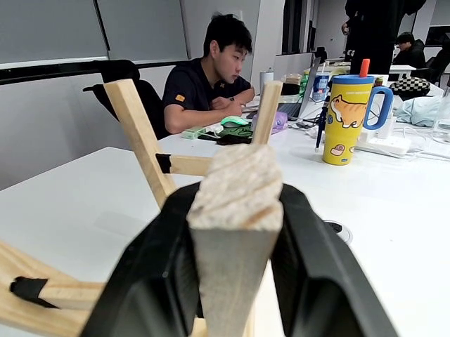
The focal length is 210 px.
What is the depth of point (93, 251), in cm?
34.4
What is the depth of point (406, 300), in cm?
24.6
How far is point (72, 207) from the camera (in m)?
0.452
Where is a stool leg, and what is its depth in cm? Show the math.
Pixel: (235, 190)
Edge pixels: (193, 241), (276, 239)
Size in the image = sqrt((276 - 193)^2 + (241 - 239)^2) = 83 px
True size ≈ 2.4 cm
Distance = focal length * true size / size in the image = 210 * 2.4 / 83 = 6.1 cm
